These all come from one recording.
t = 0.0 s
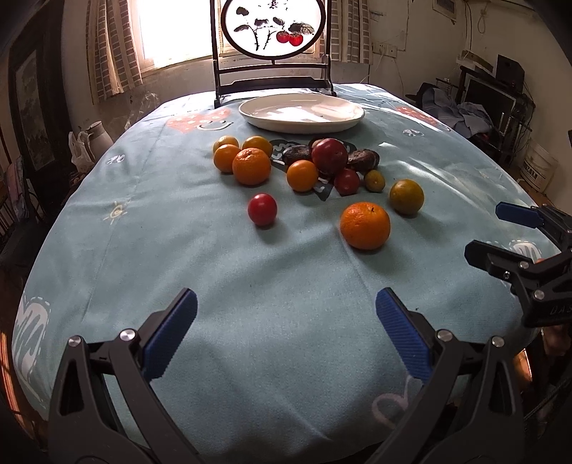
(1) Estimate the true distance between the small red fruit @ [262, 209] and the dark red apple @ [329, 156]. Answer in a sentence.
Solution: The estimated distance from the dark red apple @ [329, 156] to the small red fruit @ [262, 209] is 90 millimeters.
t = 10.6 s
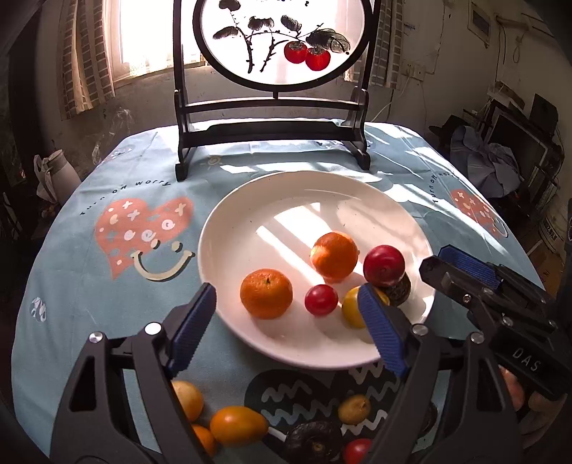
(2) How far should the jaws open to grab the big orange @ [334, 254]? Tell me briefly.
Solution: The estimated width of the big orange @ [334, 254] is 44 millimeters.
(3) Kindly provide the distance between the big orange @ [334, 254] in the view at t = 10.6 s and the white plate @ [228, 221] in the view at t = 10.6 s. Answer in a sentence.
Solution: The real-world distance between the big orange @ [334, 254] in the view at t = 10.6 s and the white plate @ [228, 221] in the view at t = 10.6 s is approximately 127 millimeters.
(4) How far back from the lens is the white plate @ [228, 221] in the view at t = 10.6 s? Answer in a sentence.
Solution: The picture puts the white plate @ [228, 221] in the view at t = 10.6 s at a depth of 248 millimeters.
